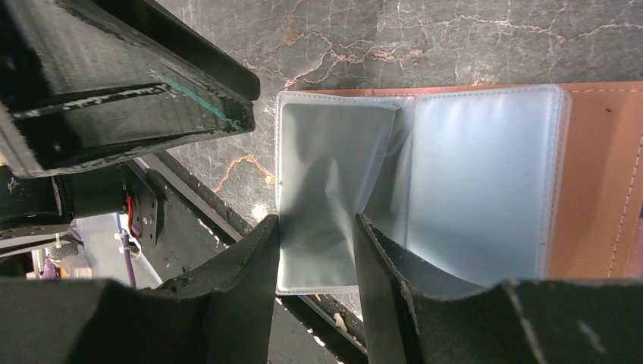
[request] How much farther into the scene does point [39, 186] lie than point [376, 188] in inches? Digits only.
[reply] 6.9
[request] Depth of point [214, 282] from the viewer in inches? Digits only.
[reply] 2.9
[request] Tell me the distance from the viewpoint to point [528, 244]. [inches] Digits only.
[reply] 4.7
